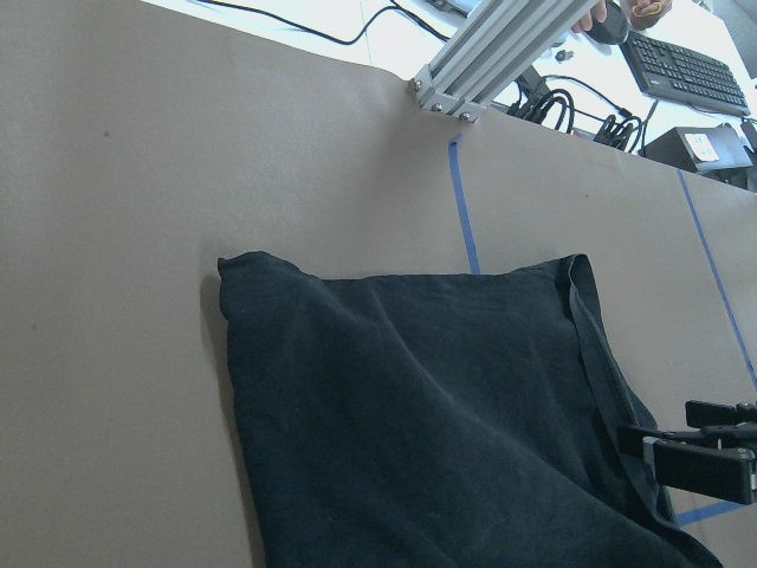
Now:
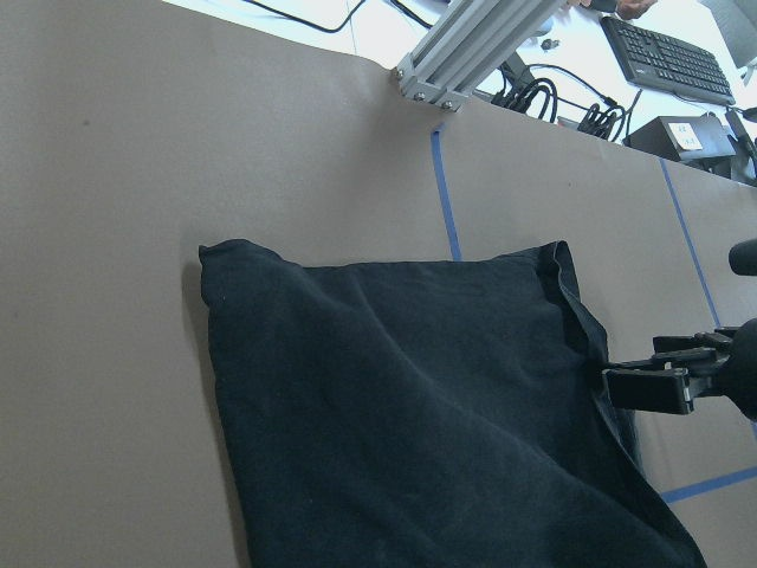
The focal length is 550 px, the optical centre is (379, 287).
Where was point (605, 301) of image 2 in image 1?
[625, 314]
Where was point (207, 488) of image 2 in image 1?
[225, 506]
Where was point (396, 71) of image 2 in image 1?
[414, 82]
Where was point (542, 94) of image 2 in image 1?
[558, 105]
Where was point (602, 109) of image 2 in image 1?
[618, 120]
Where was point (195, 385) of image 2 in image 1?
[213, 400]
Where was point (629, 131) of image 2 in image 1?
[645, 142]
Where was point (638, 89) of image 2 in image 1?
[653, 100]
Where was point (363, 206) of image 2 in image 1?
[382, 218]
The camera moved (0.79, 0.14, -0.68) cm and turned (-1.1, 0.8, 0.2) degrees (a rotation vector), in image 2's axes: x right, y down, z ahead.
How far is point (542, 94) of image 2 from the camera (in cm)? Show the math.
Same point in image 1: (558, 105)
Lens distortion: small
Corrected for the turn = (558, 105) rotated by (1.1, -0.8, -0.2) degrees = (550, 93)
Disparity in x = 550 - 542 = 8 px, too small to triangulate
Estimated depth ≈ 70.1 cm
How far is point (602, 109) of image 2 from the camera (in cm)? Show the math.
Same point in image 1: (618, 120)
Lens distortion: small
Corrected for the turn = (618, 120) rotated by (1.1, -0.8, -0.2) degrees = (610, 109)
Disparity in x = 610 - 602 = 8 px, too small to triangulate
Estimated depth ≈ 91.4 cm
